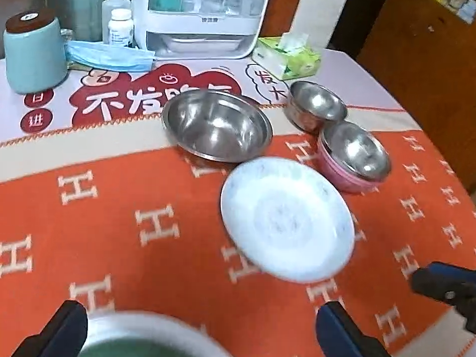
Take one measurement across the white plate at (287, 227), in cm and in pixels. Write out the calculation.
Physical size ≈ 17.9 cm
Edge pixels: (235, 168), (339, 272)
Apparent size = sqrt((339 - 235)^2 + (272 - 168)^2) = 147 px
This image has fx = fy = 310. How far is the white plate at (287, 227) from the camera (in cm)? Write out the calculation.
Depth = focal length * physical size / apparent size = 310 * 17.9 / 147 = 37.7 cm
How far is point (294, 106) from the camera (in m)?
0.463
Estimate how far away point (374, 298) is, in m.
0.347
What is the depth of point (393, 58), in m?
1.655
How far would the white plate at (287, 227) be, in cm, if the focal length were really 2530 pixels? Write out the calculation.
Depth = focal length * physical size / apparent size = 2530 * 17.9 / 147 = 308.1 cm
